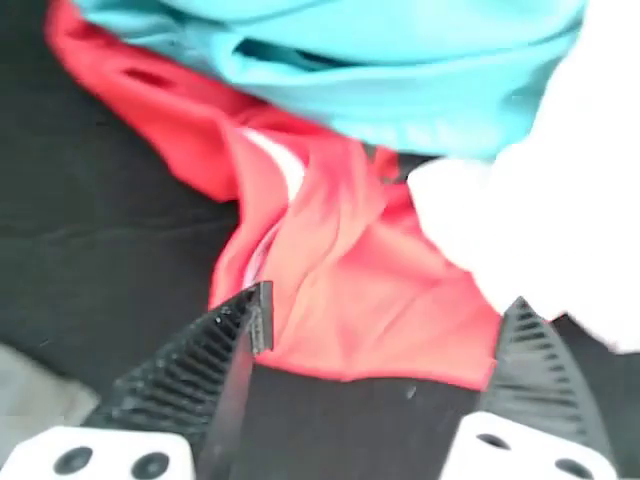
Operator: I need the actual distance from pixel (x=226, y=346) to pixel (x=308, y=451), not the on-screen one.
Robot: approx. 6.1 inches
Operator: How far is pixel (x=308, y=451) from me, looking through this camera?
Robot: approx. 9.0 inches
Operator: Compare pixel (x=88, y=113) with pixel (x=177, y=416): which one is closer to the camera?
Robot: pixel (x=177, y=416)
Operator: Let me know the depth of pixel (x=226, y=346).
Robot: approx. 3.9 inches
